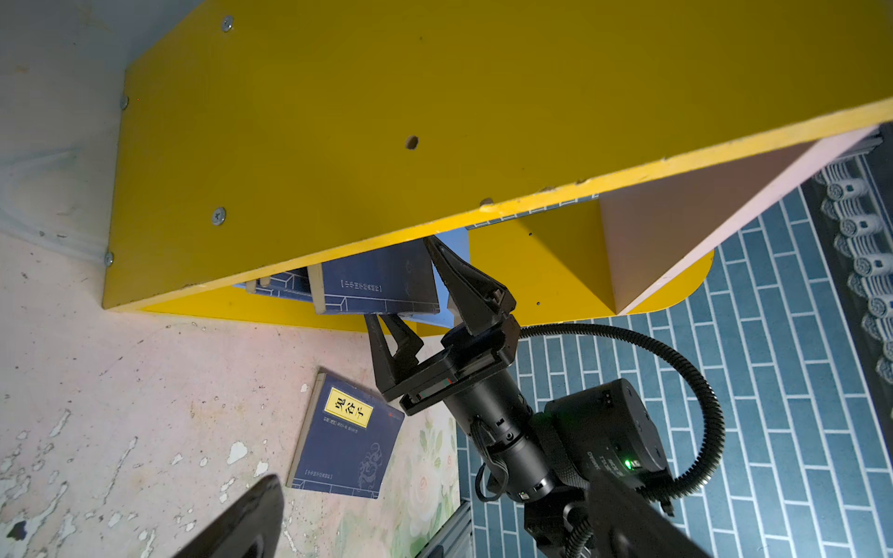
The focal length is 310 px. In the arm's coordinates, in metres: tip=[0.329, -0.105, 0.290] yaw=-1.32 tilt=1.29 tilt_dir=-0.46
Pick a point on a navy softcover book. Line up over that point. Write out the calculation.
Navy softcover book: at (351, 425)
Spot straight below the gripper: (30, 460)
Gap right in the image ≈ 0.301 m
Gap up in the image ≈ 0.021 m
Image right, in the arm's axes = (cos(yaw), sin(yaw)) = (cos(-1.32), sin(-1.32)) = (0.248, -0.969)
Image up, in the arm's axes = (-sin(yaw), cos(yaw)) = (0.969, 0.248)
Move = gap right * image right + gap up * image up = 0.301 * (0.248, -0.969) + 0.021 * (0.969, 0.248) = (0.095, -0.286) m
Target = tip + move = (0.329, -0.105) + (0.095, -0.286) = (0.424, -0.391) m
Distance to move = sqrt(0.095^2 + (-0.286)^2) = 0.301 m
Lined up already (within 0.02 m)? 0.301 >= 0.02, so no
